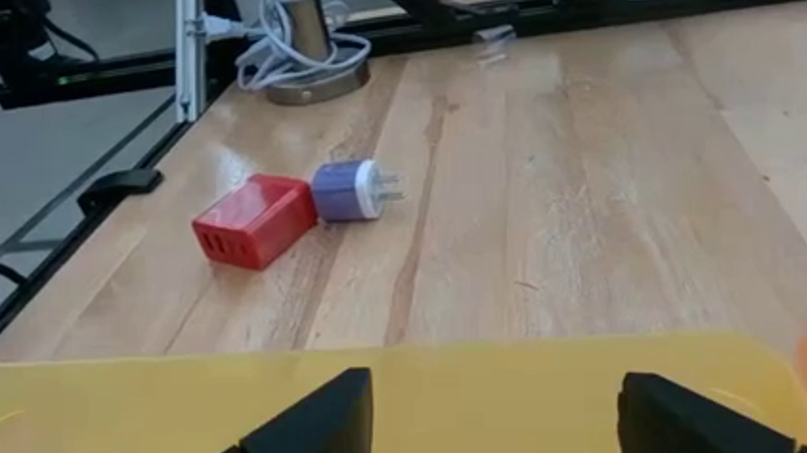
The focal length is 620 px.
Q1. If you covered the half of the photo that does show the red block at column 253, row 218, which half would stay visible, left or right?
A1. right

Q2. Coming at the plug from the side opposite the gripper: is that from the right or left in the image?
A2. left

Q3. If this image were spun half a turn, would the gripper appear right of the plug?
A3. no

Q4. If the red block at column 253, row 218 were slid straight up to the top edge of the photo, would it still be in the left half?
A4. yes

